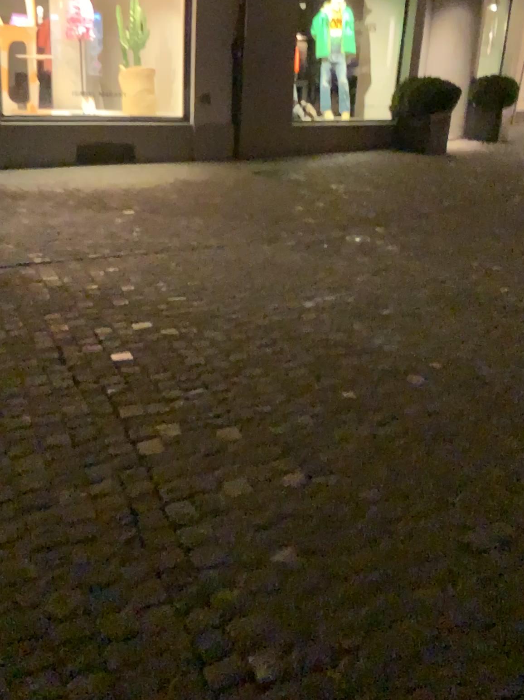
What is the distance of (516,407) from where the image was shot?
304cm

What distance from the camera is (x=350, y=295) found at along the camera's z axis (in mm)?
4271

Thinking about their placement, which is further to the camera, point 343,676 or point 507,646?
point 507,646

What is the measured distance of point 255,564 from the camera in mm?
2054

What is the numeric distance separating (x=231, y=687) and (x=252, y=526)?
580 millimetres

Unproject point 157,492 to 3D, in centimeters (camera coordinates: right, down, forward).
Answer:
(-34, 46, 235)

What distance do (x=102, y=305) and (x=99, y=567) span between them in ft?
7.05

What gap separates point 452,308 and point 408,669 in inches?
107

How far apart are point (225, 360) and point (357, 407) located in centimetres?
69

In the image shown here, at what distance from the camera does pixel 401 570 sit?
6.77ft

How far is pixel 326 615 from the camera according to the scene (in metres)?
1.89

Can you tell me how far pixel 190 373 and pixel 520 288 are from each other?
2492 millimetres

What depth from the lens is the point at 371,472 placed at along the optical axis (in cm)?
253

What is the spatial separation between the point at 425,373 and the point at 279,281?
4.65 ft

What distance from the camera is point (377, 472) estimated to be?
2.53 m

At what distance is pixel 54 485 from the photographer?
2358 millimetres

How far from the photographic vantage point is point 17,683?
166 centimetres

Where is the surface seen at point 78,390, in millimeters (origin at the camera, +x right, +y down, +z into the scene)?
(-749, 165, 2980)

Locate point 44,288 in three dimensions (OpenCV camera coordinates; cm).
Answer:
(-126, -36, 420)
